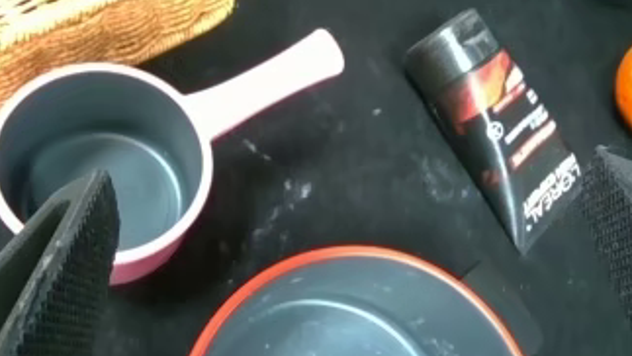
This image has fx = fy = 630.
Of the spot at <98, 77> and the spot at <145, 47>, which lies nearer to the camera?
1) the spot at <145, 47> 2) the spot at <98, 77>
2
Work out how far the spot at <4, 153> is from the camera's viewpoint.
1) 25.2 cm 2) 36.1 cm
1
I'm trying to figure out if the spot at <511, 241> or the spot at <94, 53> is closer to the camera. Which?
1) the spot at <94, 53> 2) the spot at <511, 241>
1
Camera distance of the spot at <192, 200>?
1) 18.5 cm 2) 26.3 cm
2
